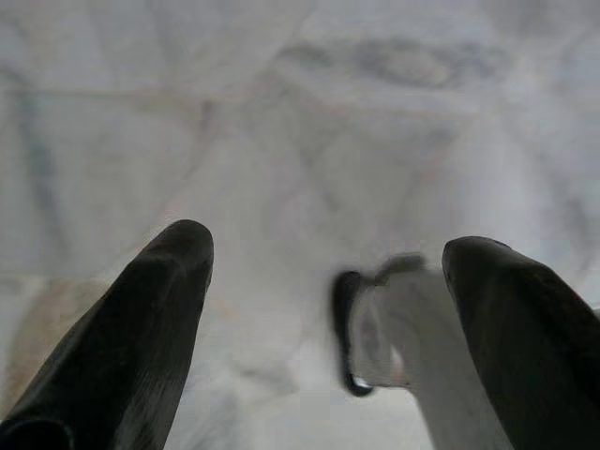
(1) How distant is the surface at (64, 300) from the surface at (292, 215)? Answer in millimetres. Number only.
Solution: 402
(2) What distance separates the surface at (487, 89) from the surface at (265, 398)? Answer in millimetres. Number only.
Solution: 630
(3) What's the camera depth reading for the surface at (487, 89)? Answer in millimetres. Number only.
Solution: 633
